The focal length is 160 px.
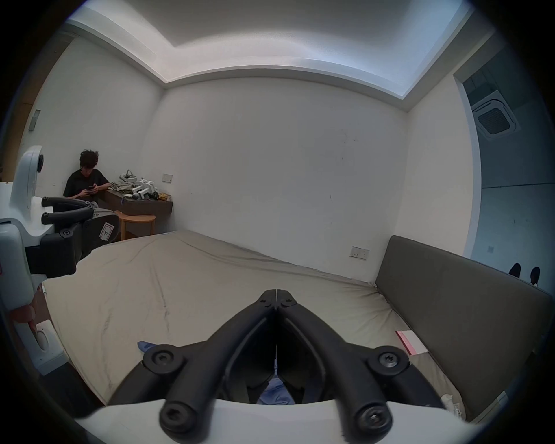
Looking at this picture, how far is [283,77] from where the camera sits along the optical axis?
1324mm

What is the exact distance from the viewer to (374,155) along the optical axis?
1.274 meters

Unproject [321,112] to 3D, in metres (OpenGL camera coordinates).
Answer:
(0.420, 1.053, -1.319)

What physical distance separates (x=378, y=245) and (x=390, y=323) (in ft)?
2.535

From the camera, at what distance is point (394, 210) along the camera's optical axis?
1277 mm

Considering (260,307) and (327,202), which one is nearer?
(260,307)

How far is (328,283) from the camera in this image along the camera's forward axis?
1.194m

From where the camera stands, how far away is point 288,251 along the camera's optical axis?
1.464 meters

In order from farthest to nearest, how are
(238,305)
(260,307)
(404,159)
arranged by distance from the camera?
(404,159) > (238,305) > (260,307)

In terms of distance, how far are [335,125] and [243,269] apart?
1485 millimetres

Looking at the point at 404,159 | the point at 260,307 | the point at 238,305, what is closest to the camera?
the point at 260,307

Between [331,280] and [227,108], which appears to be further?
[227,108]

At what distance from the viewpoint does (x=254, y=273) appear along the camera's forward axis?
3.560 ft

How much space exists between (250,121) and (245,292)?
1515 millimetres

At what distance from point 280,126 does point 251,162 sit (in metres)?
0.445

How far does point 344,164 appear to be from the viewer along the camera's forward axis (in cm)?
133.0

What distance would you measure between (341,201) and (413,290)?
0.923m

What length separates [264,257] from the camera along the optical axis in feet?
4.699

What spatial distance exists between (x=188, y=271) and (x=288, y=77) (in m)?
1.999

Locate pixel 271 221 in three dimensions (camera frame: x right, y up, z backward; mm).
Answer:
(-55, 3, -1467)

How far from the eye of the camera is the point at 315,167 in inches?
54.07

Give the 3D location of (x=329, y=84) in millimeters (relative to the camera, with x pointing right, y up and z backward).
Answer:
(546, 1435, -1261)
